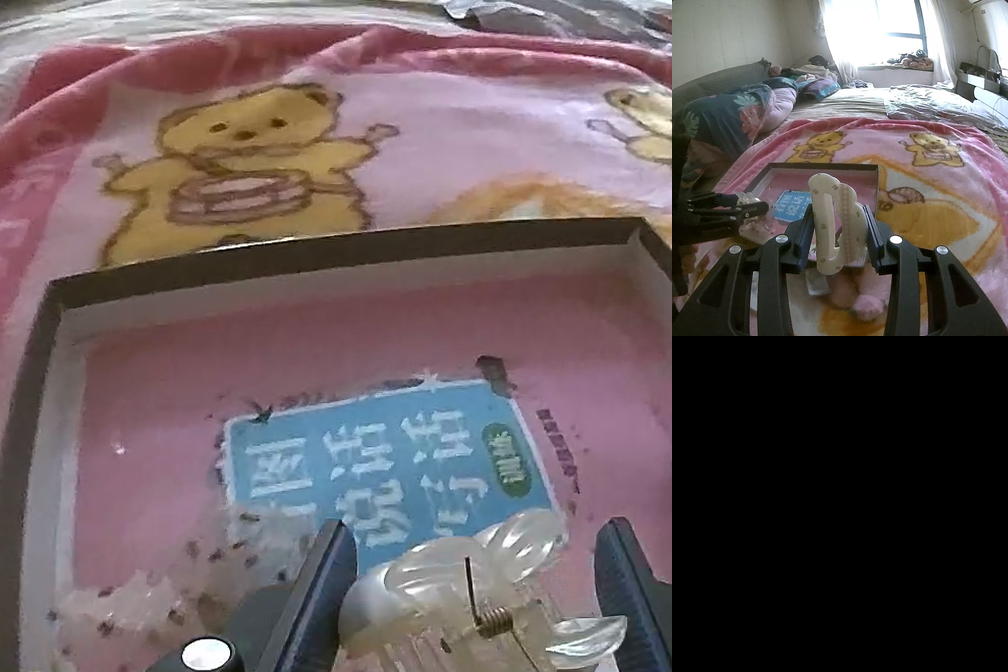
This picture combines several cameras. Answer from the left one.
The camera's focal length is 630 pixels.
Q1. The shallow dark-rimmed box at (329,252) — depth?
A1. 28.9 centimeters

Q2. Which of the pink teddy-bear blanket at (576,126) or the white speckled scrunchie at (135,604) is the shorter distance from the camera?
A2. the white speckled scrunchie

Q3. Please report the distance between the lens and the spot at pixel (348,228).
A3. 34.8 centimeters

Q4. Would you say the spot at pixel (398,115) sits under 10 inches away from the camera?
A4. no

